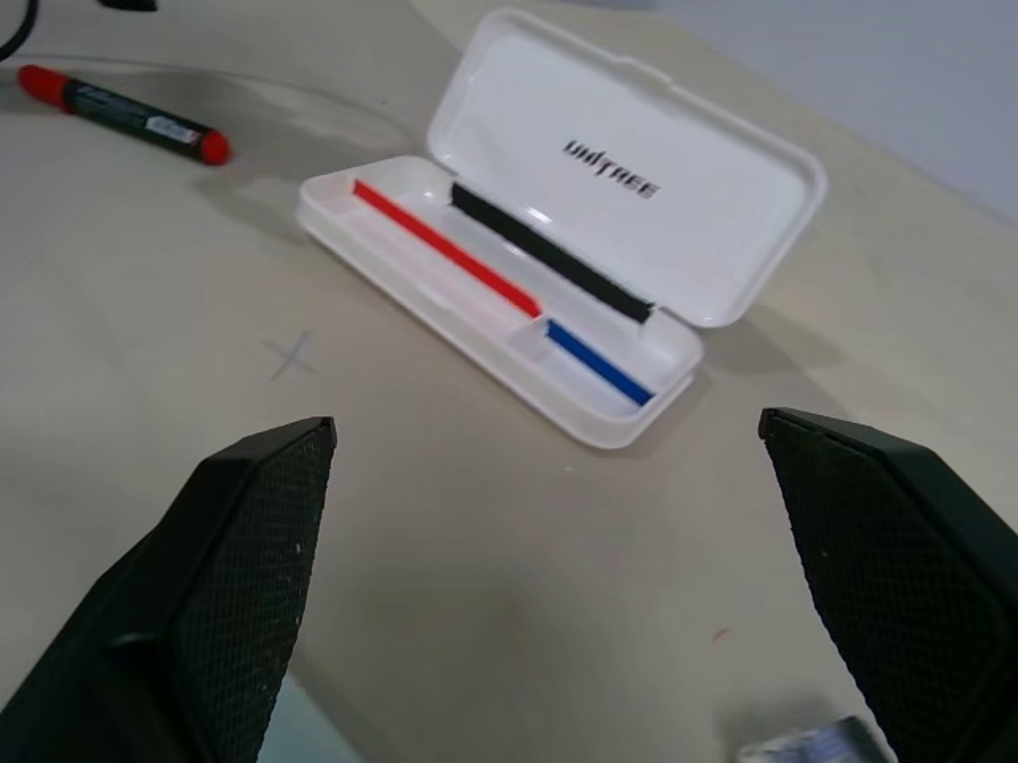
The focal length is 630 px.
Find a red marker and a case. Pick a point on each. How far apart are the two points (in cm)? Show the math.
Red marker: pixel (188, 139), depth ~ 30.7 cm
Case: pixel (662, 197), depth ~ 28.4 cm
Gap across the image ~ 23.0 cm
Depth gap = 30.7 - 28.4 = 2.3 cm
Distance = sqrt(gap across the image**2 + depth gap**2) = sqrt(23.0**2 + 2.3**2) = 23.1 cm
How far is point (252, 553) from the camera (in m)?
0.070
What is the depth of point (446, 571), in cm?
18.2
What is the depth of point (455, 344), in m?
0.256
